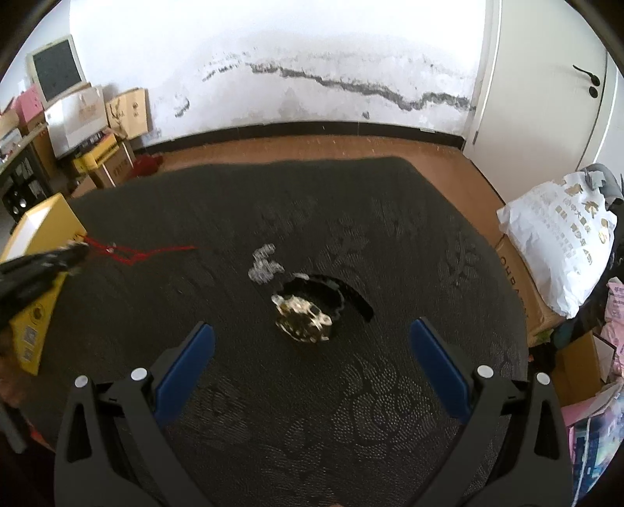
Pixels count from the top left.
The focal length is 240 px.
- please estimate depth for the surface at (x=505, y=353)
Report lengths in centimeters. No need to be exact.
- It's about 18 centimeters away.
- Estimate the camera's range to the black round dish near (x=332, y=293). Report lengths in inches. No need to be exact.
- Around 8 inches.
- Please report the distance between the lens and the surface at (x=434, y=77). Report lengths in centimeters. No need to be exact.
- I'd say 105 centimeters.
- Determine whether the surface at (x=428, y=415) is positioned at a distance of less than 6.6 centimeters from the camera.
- No
